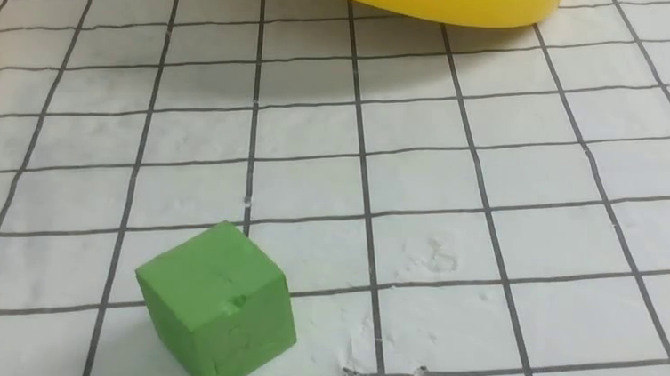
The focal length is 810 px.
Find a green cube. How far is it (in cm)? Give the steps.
Pixel: (214, 284)
Edge pixels: (185, 242), (257, 367)
Span in pixels = sqrt((257 - 185)^2 + (367 - 242)^2) = 144 px
Actual span ≈ 4.7 cm
Depth = focal length * actual span / span in pixels = 810 * 4.7 / 144 = 26.4 cm
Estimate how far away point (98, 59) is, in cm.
41.4
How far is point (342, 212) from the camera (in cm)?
32.7
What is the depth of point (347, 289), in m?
0.296
